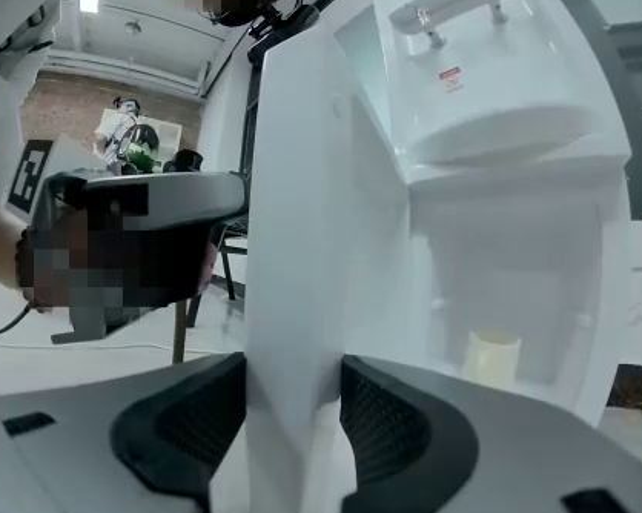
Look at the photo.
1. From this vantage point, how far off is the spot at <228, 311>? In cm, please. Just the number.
104.4
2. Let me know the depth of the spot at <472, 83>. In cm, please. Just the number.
25.2
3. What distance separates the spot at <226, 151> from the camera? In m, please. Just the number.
2.040
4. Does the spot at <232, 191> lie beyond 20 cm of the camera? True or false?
false
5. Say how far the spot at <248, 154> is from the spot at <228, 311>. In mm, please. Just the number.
1721
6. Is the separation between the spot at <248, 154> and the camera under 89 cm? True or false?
false
